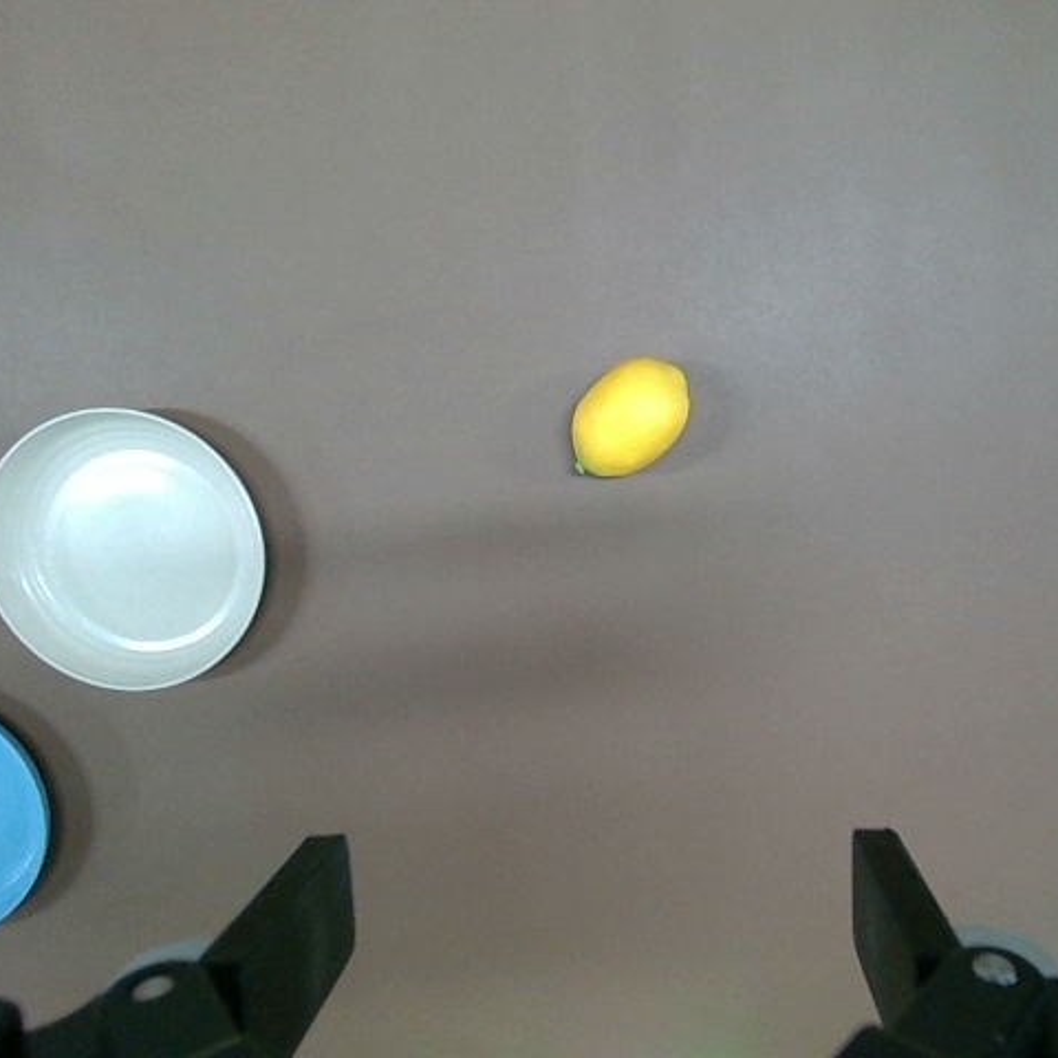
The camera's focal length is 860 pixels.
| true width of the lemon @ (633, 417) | 7.2 cm |
